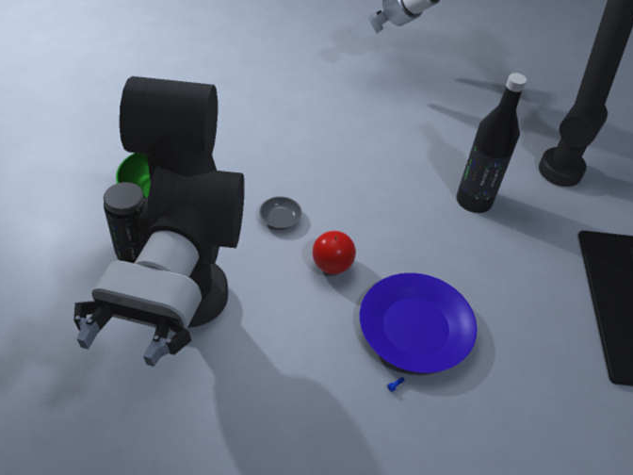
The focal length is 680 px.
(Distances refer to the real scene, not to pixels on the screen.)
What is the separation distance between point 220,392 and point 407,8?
0.844 metres

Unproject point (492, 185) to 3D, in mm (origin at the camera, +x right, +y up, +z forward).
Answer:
(337, 100, 1304)

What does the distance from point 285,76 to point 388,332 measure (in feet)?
2.377

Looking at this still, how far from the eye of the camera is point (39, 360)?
109.0 cm

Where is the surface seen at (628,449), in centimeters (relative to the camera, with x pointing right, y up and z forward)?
(48.8, -33.1, 105.9)

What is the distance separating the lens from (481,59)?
1708 mm

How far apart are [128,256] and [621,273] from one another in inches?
35.67

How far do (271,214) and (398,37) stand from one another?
70.1 centimetres

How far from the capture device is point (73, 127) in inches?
56.80

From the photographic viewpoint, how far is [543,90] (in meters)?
1.645

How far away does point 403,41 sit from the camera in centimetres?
173.4

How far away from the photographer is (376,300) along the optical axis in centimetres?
119.2

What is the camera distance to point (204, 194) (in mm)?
837

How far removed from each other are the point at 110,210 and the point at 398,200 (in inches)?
22.10

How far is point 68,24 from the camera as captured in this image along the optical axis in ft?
5.511

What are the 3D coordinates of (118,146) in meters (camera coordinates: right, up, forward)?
(-0.409, 0.187, 1.415)

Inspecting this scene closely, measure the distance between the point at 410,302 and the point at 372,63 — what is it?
2.321 ft

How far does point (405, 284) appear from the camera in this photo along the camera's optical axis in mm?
1218
